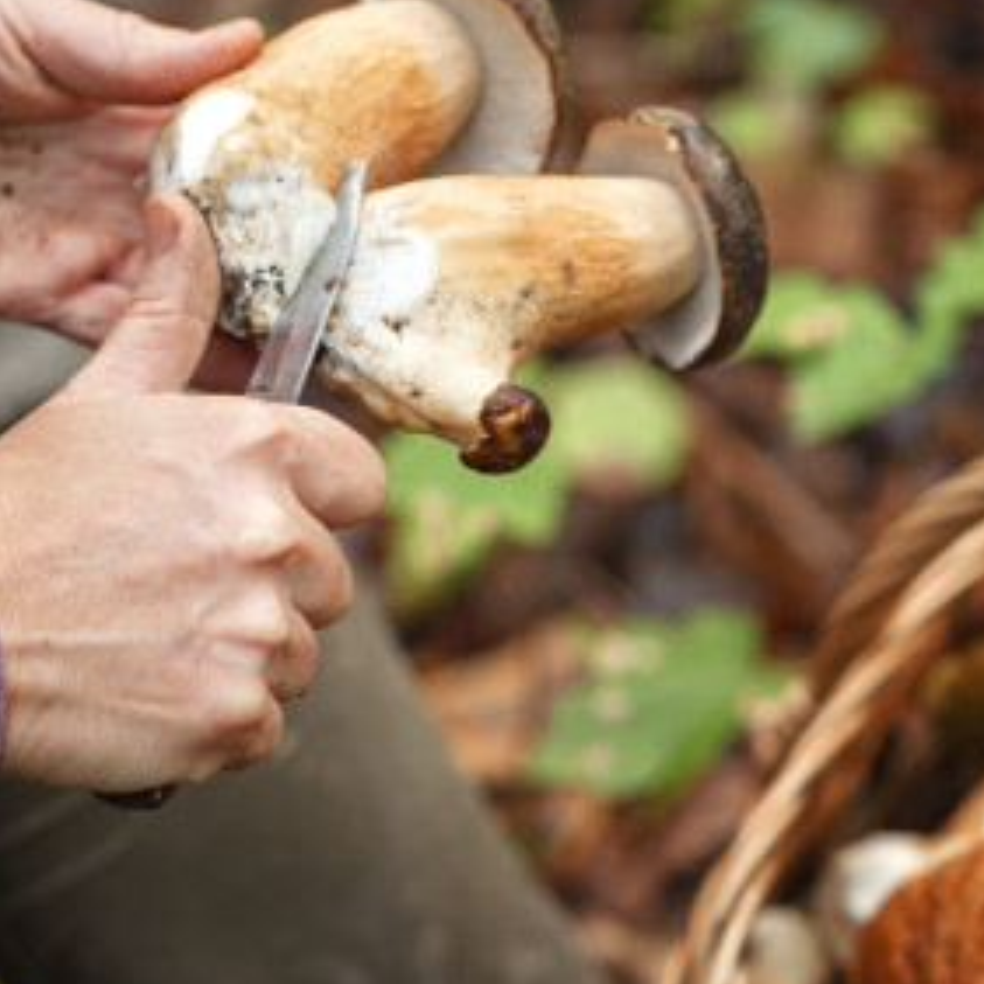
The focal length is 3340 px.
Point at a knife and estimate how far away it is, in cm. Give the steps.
Pixel: (292, 362)
Opposite edges: (131, 810), (362, 159)
Span in pixels = sqrt((362 - 131)^2 + (810 - 159)^2) = 691 px
Physical span: about 15.4 cm
Depth = focal length * physical span / span in pixels = 3340 * 15.4 / 691 = 74.4 cm
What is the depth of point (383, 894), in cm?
88.5
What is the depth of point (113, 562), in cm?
67.8
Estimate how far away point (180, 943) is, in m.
0.861
